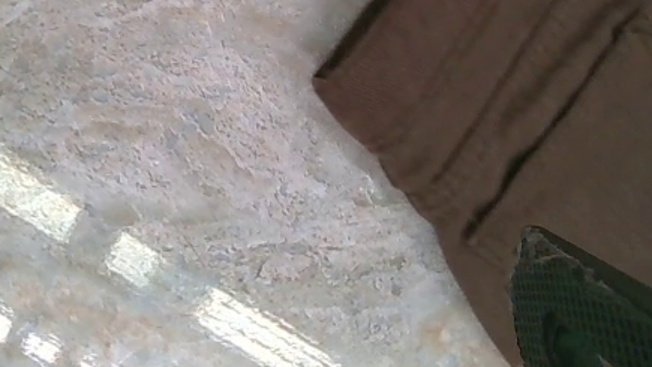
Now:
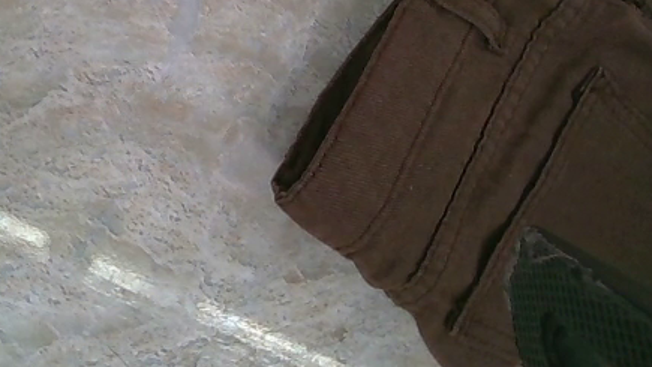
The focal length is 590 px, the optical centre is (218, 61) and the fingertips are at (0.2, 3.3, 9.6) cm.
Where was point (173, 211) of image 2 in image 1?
[260, 120]
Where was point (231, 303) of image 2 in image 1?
[302, 215]
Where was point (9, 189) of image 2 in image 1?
[115, 75]
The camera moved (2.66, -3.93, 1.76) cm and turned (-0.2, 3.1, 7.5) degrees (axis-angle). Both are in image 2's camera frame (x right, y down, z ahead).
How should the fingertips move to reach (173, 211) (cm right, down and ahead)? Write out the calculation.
Same point in image 1: (260, 120)
Lens distortion: small
Corrected for the turn = (260, 120) rotated by (0.2, -3.1, -7.5) degrees = (235, 114)
Shift in y = 114 - 211 = -97 px
Pixels from centre = 114 - 61 = 53 px
Depth = (focal length * move down - pixels from centre * move ahead) / shift = (590 * (-3.93) - 53 * 1.76) / (-97) = (-2318.7 - 93.28) / (-97) = -2411.98 / (-97) = 24.9 cm
Right of the camera = (x - centre x) * depth / focal length = (173 - 218) * 24.9 / 590 = -1.9 cm
Down from the camera = (y - centre y) * depth / focal length = (211 - 61) * 24.9 / 590 = 6.3 cm
From the fingertips = (right, down, depth) - fingertips = (-1.9, 6.3, 24.9) - (0.2, 3.3, 9.6) = (-2.1, 3.0, 15.3) cm
Between the fingers? no
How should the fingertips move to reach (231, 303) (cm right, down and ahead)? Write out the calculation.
Same point in image 1: (302, 215)
Lens distortion: small
Corrected for the turn = (302, 215) rotated by (0.2, -3.1, -7.5) degrees = (289, 202)
Shift in y = 202 - 303 = -101 px
Pixels from centre = 202 - 61 = 141 px
Depth = (focal length * move down - pixels from centre * move ahead) / shift = (590 * (-3.93) - 141 * 1.76) / (-101) = (-2318.7 - 248.16) / (-101) = -2566.86 / (-101) = 25.4 cm
Right of the camera = (x - centre x) * depth / focal length = (231 - 218) * 25.4 / 590 = 0.6 cm
Down from the camera = (y - centre y) * depth / focal length = (303 - 61) * 25.4 / 590 = 10.4 cm
From the fingertips = (right, down, depth) - fingertips = (0.6, 10.4, 25.4) - (0.2, 3.3, 9.6) = (0.4, 7.1, 15.8) cm
Between the fingers? no
